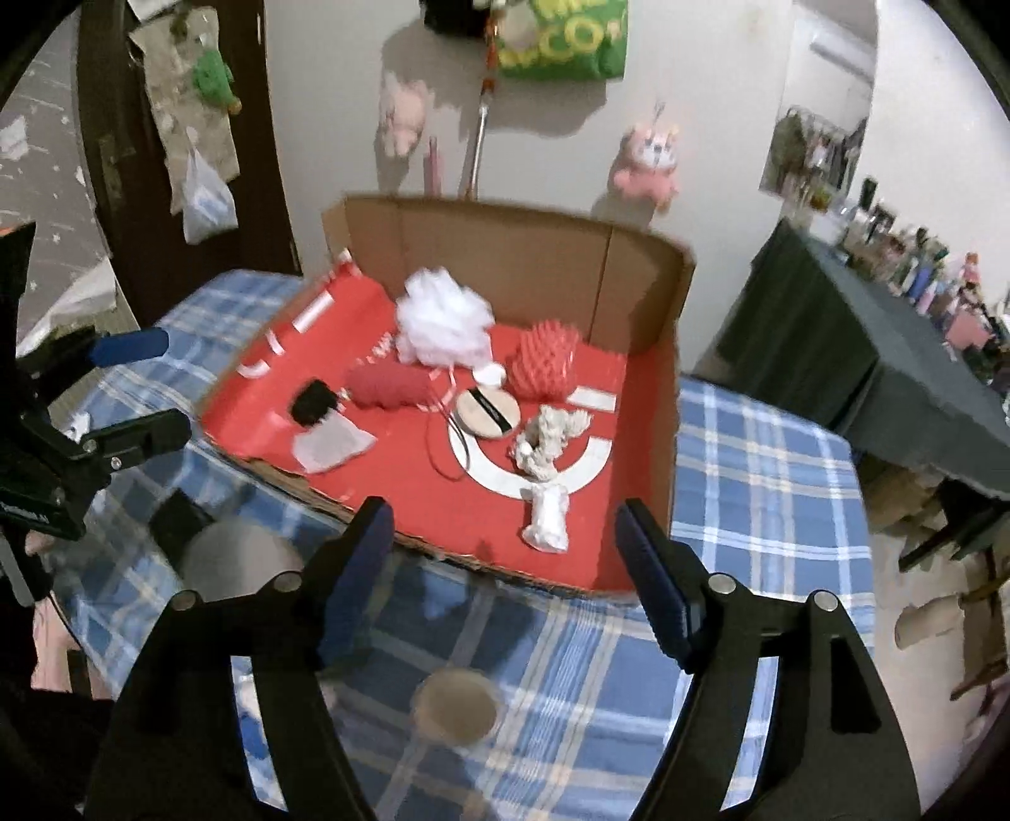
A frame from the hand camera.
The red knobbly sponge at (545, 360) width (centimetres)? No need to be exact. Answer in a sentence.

Edge to edge, the red knobbly sponge at (545, 360) spans 6 cm.

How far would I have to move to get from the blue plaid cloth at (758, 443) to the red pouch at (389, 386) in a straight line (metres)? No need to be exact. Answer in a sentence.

As the crow flies, the blue plaid cloth at (758, 443) to the red pouch at (389, 386) is 0.35 m.

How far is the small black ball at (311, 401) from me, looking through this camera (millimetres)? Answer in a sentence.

Relative to the camera, the small black ball at (311, 401) sits at a depth of 299 mm.

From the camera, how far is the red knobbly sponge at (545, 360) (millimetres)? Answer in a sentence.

The depth of the red knobbly sponge at (545, 360) is 319 mm.

